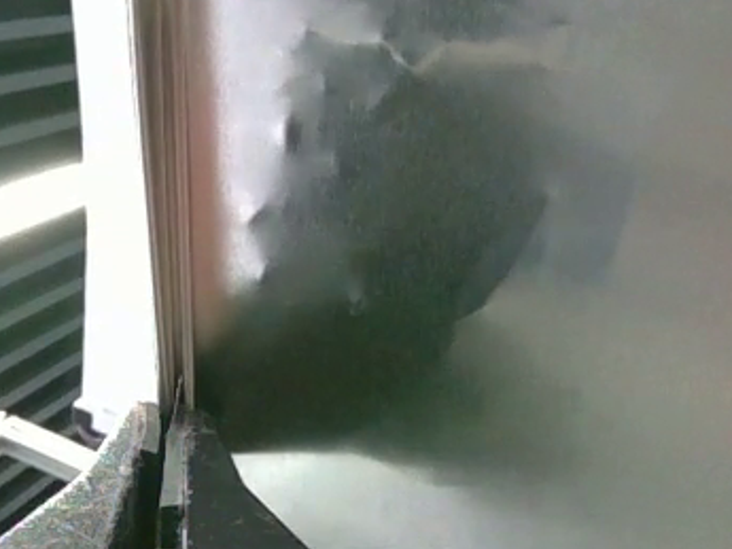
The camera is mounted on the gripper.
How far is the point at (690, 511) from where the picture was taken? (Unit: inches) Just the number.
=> 6.9
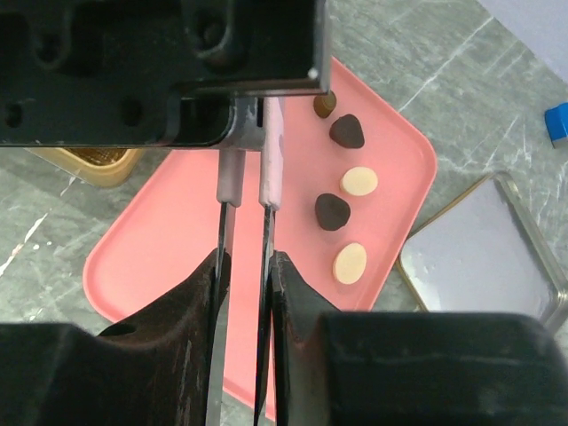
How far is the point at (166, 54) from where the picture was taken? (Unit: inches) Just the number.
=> 1.7
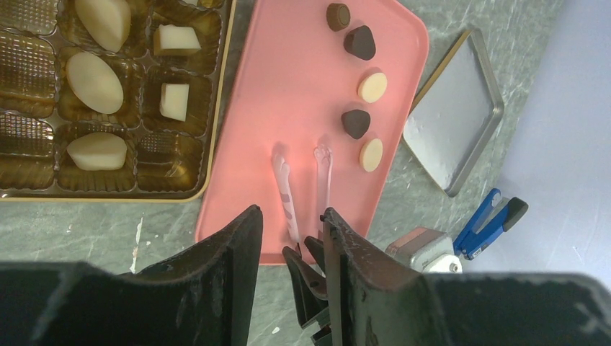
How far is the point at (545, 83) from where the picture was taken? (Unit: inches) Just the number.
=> 23.2
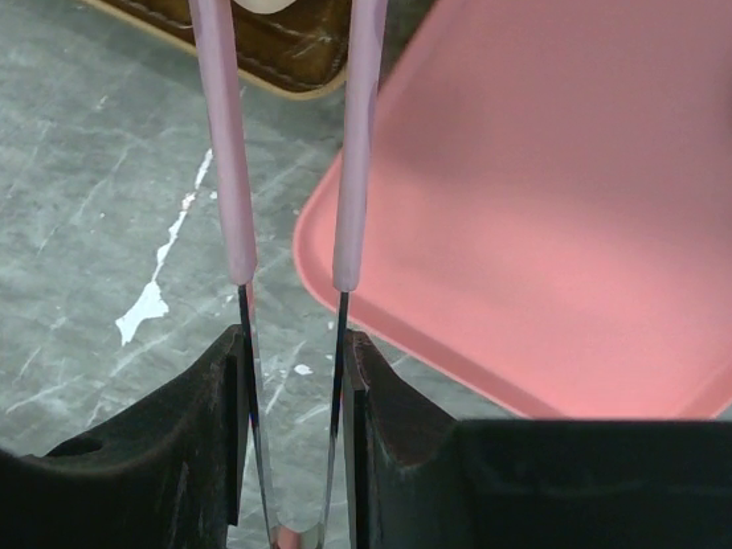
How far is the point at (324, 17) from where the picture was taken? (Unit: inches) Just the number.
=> 8.1
